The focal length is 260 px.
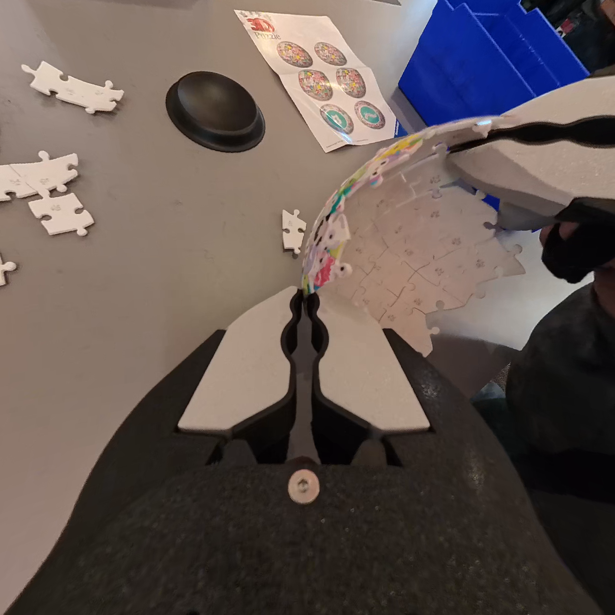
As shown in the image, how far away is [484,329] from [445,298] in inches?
6.21

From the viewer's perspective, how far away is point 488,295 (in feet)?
1.026

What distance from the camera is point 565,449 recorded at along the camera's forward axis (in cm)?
21.8

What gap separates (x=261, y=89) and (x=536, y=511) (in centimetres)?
46.2

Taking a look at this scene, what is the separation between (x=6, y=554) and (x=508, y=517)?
223 mm

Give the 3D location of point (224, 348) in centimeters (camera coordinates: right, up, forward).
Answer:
(-2.8, -1.4, 8.6)

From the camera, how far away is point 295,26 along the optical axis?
337 mm

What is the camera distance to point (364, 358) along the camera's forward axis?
8.3 centimetres

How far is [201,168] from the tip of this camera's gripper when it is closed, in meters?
0.172

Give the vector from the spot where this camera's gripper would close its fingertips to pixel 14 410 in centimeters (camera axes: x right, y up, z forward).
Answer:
(-16.4, -6.8, 0.3)

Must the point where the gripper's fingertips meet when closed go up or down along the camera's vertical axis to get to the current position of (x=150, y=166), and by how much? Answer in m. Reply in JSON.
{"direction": "up", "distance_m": 0.108}

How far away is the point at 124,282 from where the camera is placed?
184 mm

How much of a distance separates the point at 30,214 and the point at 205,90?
7.07 inches

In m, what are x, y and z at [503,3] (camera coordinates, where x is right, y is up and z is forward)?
(0.278, 0.433, 0.367)

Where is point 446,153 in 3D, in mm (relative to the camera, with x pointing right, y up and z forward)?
(68, 76, 127)

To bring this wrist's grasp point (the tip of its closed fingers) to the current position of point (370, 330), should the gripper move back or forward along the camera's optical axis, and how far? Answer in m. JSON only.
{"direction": "back", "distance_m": 0.048}

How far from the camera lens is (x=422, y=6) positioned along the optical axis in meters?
0.487

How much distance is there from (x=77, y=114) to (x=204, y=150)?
95mm

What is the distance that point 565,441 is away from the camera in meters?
0.219

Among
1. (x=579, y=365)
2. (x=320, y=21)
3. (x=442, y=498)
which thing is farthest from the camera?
(x=320, y=21)

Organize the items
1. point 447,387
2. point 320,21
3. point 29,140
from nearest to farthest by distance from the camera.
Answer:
point 447,387 → point 29,140 → point 320,21

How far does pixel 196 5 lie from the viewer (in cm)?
28.7

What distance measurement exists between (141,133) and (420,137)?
23.5cm

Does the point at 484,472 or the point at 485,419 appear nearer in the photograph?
the point at 484,472

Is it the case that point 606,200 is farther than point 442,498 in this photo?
Yes

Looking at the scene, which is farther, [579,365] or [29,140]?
[579,365]

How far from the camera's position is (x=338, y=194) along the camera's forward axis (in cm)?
11.0
